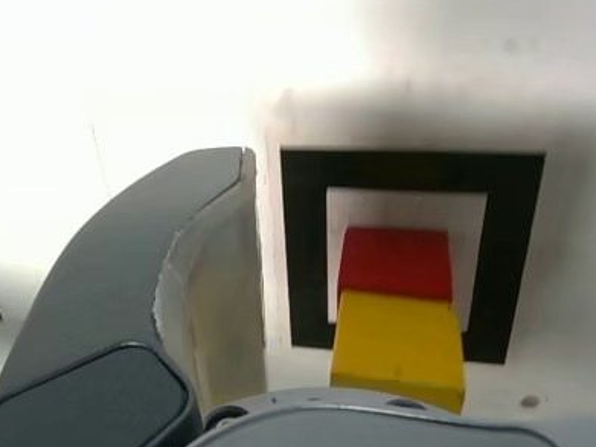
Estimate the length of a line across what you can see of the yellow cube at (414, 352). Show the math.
True span: about 4.0 cm
Edges: (336, 342), (463, 359)
Span in the image = sqrt((463 - 336)^2 + (359 - 342)^2) = 128 px
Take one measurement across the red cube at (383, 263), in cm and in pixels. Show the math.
True span: about 4.0 cm
Edges: (340, 262), (450, 265)
Span in the image = sqrt((450 - 340)^2 + (265 - 262)^2) = 110 px
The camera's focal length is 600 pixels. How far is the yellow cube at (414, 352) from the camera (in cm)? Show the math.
Distance = focal length * true span / span in the image = 600 * 4.0 / 128 = 18.8 cm
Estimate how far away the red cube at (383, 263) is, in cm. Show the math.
Distance = focal length * true span / span in the image = 600 * 4.0 / 110 = 21.8 cm
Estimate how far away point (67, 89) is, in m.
0.24
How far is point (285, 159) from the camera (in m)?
0.24
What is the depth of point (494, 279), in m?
0.25
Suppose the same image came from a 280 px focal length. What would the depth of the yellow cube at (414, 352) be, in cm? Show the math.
Distance = focal length * true span / span in the image = 280 * 4.0 / 128 = 8.8 cm
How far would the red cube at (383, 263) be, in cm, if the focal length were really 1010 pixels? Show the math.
Distance = focal length * true span / span in the image = 1010 * 4.0 / 110 = 36.7 cm
